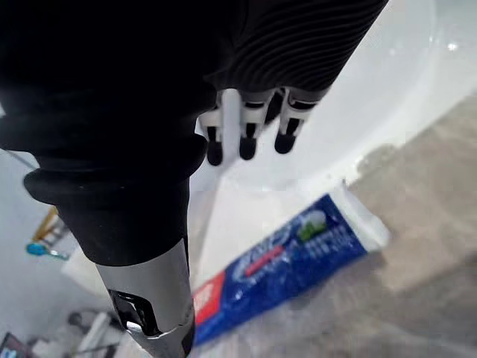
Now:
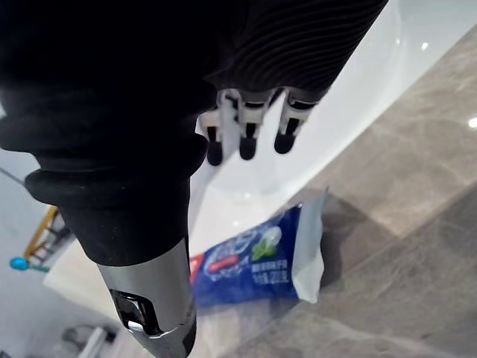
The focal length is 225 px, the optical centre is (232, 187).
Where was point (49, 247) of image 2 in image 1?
[58, 232]
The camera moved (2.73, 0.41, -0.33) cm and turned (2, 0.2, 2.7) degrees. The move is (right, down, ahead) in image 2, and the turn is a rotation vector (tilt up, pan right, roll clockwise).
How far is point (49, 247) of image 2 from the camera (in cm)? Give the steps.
In image 1: (58, 232)
Lens distortion: small
With the camera's turn undone = (58, 232) rotated by (-2, -0.2, -2.7) degrees = (58, 249)
Parallax in x = 58 - 49 = 9 px, too small to triangulate
Depth by eye ~ 58.5 cm
